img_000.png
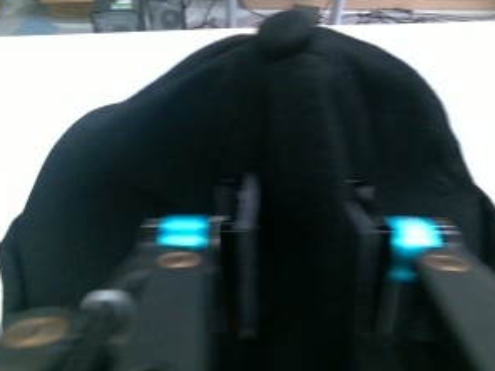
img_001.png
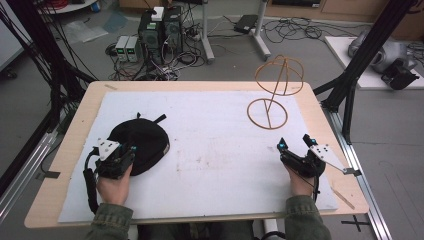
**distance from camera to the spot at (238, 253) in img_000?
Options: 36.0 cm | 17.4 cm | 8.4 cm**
8.4 cm

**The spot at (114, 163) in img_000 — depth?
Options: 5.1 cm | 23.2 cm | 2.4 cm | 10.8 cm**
10.8 cm

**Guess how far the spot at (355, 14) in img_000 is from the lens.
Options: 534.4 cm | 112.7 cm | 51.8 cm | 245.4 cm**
245.4 cm

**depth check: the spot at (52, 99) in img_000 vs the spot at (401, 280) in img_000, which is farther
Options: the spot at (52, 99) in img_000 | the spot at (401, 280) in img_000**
the spot at (52, 99) in img_000

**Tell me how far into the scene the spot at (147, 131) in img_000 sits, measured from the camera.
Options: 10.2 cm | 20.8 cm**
10.2 cm

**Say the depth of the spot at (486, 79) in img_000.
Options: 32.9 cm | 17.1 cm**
32.9 cm

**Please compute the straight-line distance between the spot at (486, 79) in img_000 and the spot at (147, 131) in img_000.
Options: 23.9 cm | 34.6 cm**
34.6 cm

